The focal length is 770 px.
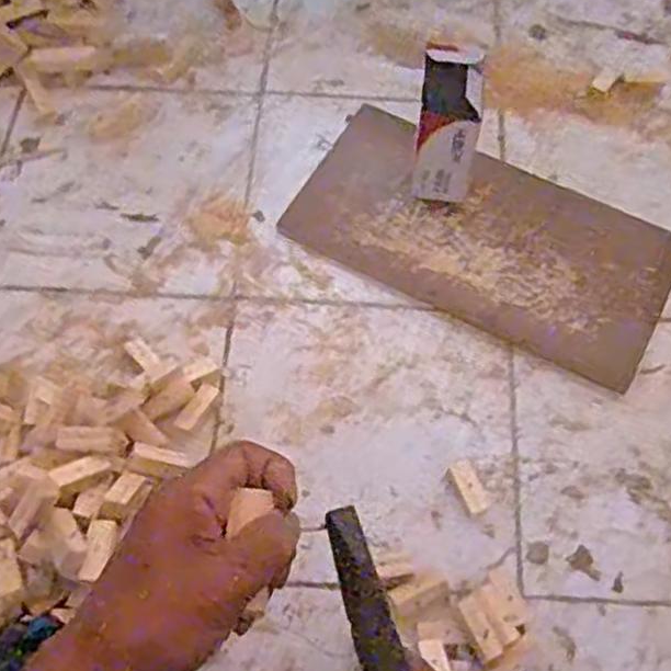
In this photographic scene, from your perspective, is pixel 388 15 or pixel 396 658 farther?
pixel 388 15

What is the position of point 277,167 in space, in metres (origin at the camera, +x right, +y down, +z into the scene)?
(-0.067, -0.197, 0.912)

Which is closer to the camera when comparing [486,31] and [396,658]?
[396,658]

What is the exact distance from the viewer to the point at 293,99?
970mm

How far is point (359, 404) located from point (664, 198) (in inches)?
17.08

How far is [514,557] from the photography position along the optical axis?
0.712 m

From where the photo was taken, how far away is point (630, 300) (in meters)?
0.810

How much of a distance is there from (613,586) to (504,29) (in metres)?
0.703

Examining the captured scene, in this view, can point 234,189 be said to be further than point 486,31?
No

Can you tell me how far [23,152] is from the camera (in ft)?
3.086

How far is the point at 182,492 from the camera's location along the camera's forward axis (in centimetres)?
32.2

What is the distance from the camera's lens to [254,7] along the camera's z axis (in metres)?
1.046

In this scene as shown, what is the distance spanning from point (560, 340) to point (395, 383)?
18.0 cm

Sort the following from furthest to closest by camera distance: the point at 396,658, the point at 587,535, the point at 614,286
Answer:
1. the point at 614,286
2. the point at 587,535
3. the point at 396,658

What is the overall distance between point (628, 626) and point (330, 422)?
336 mm

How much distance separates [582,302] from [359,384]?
25.4cm

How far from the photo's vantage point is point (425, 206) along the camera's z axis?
86.9 centimetres

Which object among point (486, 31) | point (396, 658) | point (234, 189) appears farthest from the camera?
point (486, 31)

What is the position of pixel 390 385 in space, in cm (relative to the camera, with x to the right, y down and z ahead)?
(5.8, 5.2, 79.8)

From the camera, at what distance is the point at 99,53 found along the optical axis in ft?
3.235

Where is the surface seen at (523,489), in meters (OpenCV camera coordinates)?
(0.183, 0.150, 0.743)

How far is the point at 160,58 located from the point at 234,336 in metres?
0.408

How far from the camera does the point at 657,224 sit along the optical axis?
0.869 meters
